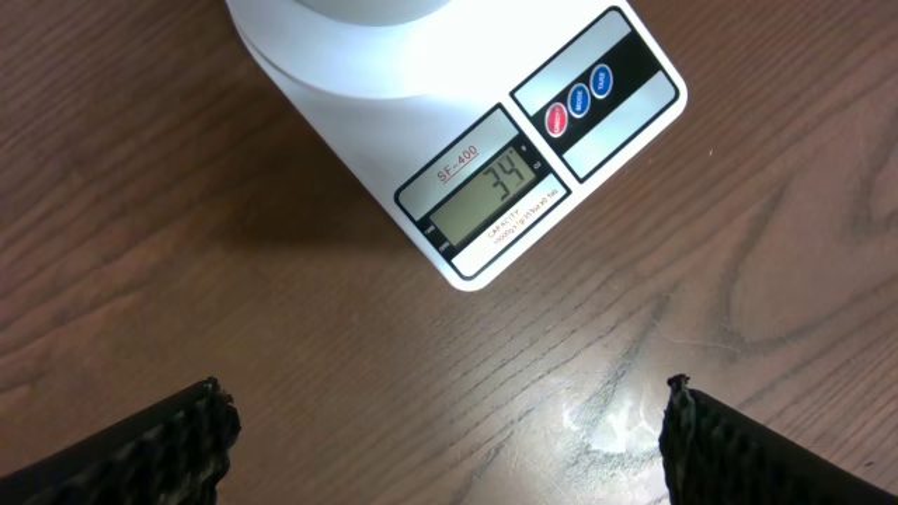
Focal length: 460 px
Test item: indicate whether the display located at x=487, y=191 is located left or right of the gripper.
right
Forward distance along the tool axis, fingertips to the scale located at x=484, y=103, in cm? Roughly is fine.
about 15 centimetres
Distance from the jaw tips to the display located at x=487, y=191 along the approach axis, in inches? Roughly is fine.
about 5 inches
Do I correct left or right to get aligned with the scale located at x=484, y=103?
right
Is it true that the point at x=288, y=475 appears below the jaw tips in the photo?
yes
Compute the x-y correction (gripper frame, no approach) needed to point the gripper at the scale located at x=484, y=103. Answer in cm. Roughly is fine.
right 2 centimetres; up 4 centimetres
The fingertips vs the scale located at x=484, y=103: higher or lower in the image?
lower
